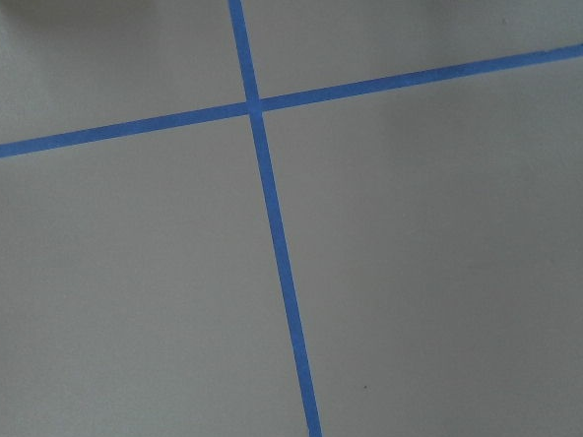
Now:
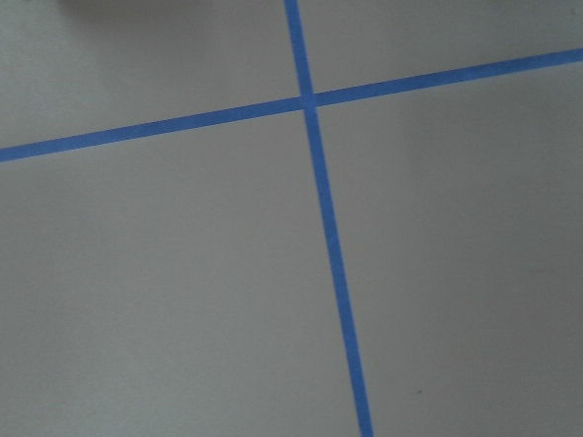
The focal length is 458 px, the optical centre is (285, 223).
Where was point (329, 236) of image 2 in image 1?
[276, 238]
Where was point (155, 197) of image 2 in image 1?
[101, 202]
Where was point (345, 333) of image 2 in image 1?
[293, 333]
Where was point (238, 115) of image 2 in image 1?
[185, 120]
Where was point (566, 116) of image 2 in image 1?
[499, 120]
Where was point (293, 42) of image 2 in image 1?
[238, 49]
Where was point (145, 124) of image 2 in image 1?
[90, 129]
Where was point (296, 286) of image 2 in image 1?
[245, 288]
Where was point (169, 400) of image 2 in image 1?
[119, 406]
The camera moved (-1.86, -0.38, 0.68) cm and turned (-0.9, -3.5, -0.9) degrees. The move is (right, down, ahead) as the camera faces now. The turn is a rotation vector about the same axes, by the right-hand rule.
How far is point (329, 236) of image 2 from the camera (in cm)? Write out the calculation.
Match in image 1: (276, 238)
Lens distortion: small
Without the rotation = (276, 238) rotated by (0.9, 3.5, 0.9) degrees = (304, 231)
Disparity in x = 304 - 329 = -25 px
Pixels from centre = 304 - 285 = 19 px
Depth = (focal length * move right - pixels from centre * move ahead) / disparity = (458 * (-1.86) - 19 * 0.68) / (-25) = (-851.88 - 12.92) / (-25) = -864.8 / (-25) = 34.6 cm
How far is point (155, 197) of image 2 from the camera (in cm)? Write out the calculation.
Match in image 1: (101, 202)
Lens distortion: small
Without the rotation = (101, 202) rotated by (0.9, 3.5, 0.9) degrees = (133, 193)
Disparity in x = 133 - 155 = -22 px
Pixels from centre = 133 - 285 = -152 px
Depth = (focal length * move right - pixels from centre * move ahead) / disparity = (458 * (-1.86) - (-152) * 0.68) / (-22) = (-851.88 - (-103.36)) / (-22) = -748.52 / (-22) = 34.0 cm
